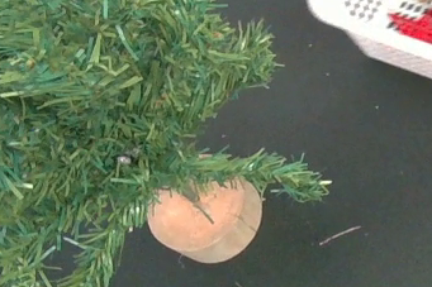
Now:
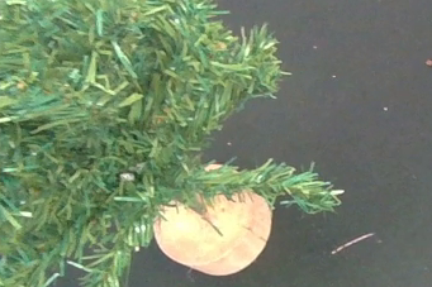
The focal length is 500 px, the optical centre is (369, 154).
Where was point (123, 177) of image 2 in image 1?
[120, 160]
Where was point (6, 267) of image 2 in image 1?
[6, 238]
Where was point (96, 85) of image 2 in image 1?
[100, 65]
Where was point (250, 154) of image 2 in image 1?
[243, 147]
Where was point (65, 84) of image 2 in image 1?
[70, 62]
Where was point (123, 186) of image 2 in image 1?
[119, 168]
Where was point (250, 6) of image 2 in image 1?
[248, 4]
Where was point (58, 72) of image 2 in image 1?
[65, 51]
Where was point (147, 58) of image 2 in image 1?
[147, 47]
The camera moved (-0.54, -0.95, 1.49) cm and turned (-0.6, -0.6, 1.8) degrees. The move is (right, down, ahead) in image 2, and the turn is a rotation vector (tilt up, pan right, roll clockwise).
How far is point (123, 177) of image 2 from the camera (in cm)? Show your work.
Same point in image 1: (120, 160)
Lens distortion: small
Corrected for the turn = (120, 160) rotated by (0.6, 0.6, -1.8) degrees = (127, 162)
Disparity in y = 162 - 177 = -15 px
Pixels from centre = 162 - 154 = 8 px
Depth = (focal length * move down - pixels from centre * move ahead) / disparity = (500 * (-0.95) - 8 * 1.49) / (-15) = (-475 - 11.92) / (-15) = -486.92 / (-15) = 32.5 cm
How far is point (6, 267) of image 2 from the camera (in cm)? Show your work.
Same point in image 1: (6, 238)
Lens distortion: too large to triangulate
Depth ~ 25.5 cm
